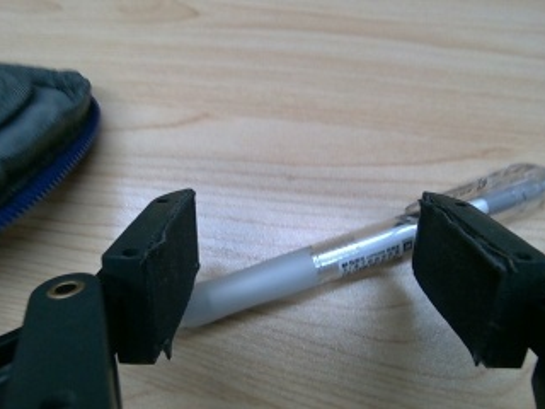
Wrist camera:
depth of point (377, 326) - 4.2 in
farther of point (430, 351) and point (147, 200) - point (147, 200)
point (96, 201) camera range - 5.0 in
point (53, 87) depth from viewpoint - 5.3 in
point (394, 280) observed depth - 4.4 in
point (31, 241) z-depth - 4.7 in
